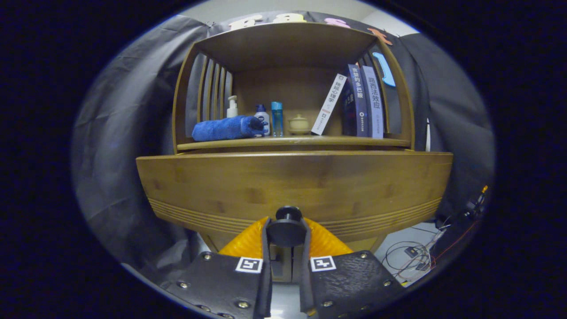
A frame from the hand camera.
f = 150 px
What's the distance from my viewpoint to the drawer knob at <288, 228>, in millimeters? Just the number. 109
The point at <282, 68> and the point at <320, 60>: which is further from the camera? point at <282, 68>
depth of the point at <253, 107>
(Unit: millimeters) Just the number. 661
